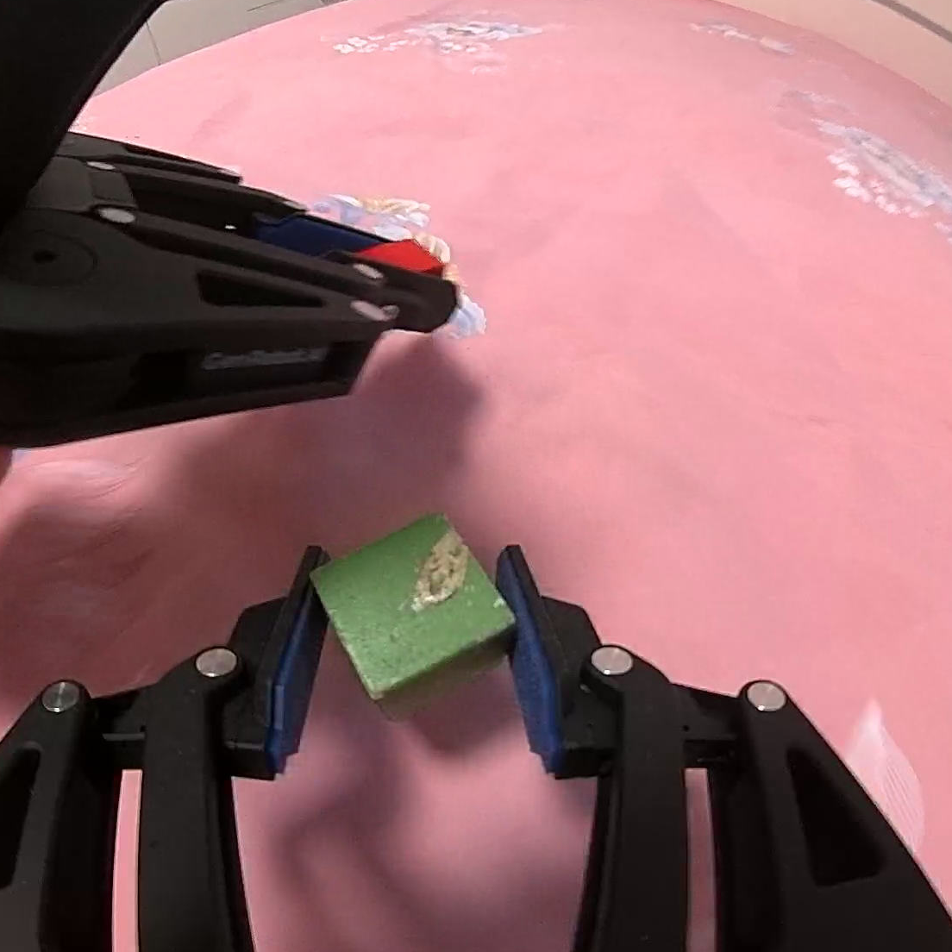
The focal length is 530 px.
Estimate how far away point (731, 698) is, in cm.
6.9
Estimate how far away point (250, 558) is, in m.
0.157
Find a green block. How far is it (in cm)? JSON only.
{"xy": [419, 618], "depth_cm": 9.4}
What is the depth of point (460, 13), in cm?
70.4
